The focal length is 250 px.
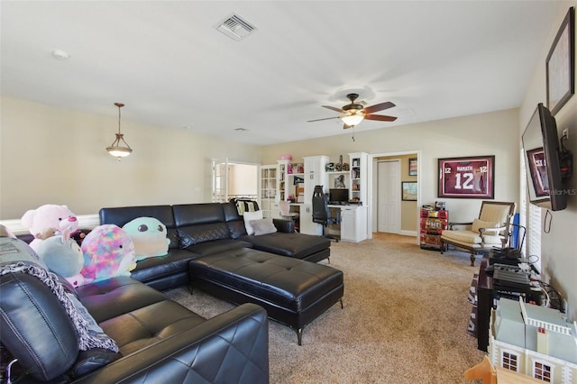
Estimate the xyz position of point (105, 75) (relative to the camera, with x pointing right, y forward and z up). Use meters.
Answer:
(-2.20, 3.05, 1.41)

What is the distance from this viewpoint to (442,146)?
498 centimetres

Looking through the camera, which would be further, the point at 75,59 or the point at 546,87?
the point at 75,59

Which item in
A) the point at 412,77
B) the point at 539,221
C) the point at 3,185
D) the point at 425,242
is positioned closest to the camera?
the point at 539,221

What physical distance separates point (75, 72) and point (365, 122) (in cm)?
463

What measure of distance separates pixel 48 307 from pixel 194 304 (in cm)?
198

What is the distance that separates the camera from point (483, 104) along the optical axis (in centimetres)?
409

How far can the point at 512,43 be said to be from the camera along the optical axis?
7.89 feet

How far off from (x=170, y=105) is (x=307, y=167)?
3.50 meters

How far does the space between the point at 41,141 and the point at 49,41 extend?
7.98ft

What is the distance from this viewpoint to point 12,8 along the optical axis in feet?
6.39

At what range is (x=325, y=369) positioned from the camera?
5.55ft

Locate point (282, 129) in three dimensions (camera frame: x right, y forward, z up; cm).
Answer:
(-13, 580, 143)

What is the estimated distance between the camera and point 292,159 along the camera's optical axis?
725 centimetres

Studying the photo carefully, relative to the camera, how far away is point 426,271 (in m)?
3.64

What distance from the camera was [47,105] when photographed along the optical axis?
160 inches

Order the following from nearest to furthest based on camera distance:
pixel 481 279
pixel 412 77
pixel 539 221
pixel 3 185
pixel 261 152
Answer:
1. pixel 481 279
2. pixel 539 221
3. pixel 412 77
4. pixel 3 185
5. pixel 261 152

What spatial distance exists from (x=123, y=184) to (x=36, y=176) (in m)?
1.21

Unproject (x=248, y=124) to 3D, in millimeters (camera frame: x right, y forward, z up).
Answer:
(-850, 5371, 1423)

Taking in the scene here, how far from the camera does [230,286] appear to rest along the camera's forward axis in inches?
93.7

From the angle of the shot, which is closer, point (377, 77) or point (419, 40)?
point (419, 40)

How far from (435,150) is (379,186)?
2.23 metres

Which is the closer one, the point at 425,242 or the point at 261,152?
the point at 425,242
